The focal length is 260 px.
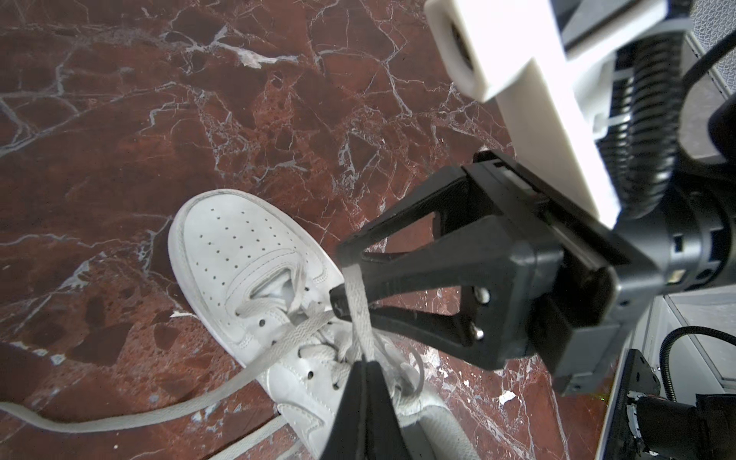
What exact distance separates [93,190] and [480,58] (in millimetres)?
261

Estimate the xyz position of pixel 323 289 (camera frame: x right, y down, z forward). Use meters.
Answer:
(-0.030, 0.040, 0.180)

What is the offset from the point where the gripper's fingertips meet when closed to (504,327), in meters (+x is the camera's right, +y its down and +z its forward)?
(0.055, -0.015, 0.007)

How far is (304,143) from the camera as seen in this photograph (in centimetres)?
27.5

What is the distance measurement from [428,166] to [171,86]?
28.7 centimetres

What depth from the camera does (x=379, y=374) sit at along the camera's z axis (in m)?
0.084

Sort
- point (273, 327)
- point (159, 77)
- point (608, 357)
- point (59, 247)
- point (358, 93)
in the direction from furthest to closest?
point (358, 93) → point (159, 77) → point (59, 247) → point (273, 327) → point (608, 357)

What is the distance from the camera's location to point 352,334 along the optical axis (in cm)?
15.4

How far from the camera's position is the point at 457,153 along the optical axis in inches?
14.96

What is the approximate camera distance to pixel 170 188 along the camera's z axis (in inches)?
8.30

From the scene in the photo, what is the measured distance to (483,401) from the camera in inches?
11.13

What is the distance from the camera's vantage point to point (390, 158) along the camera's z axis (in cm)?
32.1

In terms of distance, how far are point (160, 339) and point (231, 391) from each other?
2.59 inches

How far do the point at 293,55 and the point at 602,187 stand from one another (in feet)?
1.060

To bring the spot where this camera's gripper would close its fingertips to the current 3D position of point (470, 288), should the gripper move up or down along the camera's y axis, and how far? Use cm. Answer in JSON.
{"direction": "up", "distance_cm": 2.8}

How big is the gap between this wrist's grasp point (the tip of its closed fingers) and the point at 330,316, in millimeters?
65

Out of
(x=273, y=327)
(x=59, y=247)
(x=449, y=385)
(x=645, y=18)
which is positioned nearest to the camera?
(x=645, y=18)

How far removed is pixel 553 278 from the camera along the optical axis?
8.7cm

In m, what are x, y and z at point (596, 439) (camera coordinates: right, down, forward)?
(0.305, 0.260, 0.341)

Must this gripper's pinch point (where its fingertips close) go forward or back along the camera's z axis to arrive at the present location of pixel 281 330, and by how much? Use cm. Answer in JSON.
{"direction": "forward", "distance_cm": 5.1}

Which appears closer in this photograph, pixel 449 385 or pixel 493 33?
pixel 493 33

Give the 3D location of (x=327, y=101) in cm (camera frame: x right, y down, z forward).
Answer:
(-4.6, -14.0, 30.4)

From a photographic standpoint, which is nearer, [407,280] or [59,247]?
[407,280]

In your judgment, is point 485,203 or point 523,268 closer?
point 523,268

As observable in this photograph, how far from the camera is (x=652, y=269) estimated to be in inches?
2.84

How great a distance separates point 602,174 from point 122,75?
330mm

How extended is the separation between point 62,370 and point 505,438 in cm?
38.4
